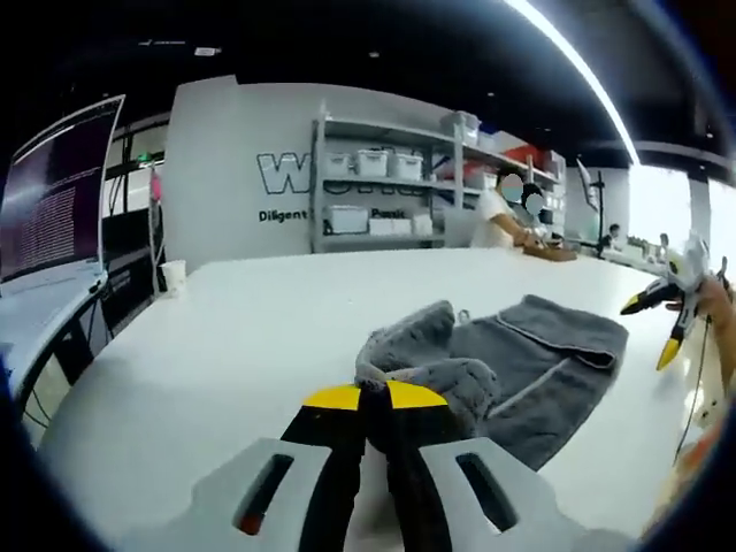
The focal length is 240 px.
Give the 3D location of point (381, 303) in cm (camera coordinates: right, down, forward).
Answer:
(1.6, 5.3, 48.7)

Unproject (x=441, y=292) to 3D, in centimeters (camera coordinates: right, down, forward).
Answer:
(15.7, 3.8, 54.8)

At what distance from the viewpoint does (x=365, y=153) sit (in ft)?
6.675

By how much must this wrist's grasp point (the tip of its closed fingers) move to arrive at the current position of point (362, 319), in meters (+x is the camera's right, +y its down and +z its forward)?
(-0.015, 0.022, 0.287)

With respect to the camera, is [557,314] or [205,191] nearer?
[557,314]

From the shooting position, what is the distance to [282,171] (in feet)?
7.750

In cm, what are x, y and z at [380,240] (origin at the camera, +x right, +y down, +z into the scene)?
(7.1, -36.1, 247.8)

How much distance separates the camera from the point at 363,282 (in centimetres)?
62.8

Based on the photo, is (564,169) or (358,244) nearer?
(358,244)

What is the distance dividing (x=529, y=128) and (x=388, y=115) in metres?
2.701

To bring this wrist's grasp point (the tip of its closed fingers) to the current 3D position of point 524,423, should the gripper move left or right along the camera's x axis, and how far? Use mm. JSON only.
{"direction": "right", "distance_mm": 140}

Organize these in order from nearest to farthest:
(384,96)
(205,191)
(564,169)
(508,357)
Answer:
1. (508,357)
2. (205,191)
3. (384,96)
4. (564,169)

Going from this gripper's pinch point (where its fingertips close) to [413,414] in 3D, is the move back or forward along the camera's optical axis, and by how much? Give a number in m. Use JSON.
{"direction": "back", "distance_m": 0.046}

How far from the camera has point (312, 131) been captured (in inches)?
93.05

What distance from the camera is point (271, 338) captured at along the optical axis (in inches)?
13.00

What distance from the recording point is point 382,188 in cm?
282.2

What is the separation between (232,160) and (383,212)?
186.8 cm

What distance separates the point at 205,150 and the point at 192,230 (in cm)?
87.1

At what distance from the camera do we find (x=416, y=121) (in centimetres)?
274.9

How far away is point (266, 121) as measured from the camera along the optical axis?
2110 millimetres

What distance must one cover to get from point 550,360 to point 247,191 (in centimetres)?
273.6

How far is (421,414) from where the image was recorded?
3.06 inches

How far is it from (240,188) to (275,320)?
2410mm

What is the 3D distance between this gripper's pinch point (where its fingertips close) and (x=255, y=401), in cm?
15.9

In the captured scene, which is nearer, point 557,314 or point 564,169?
point 557,314

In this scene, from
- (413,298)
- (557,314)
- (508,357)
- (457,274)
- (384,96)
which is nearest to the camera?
(508,357)

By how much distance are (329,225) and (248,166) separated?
1135 millimetres
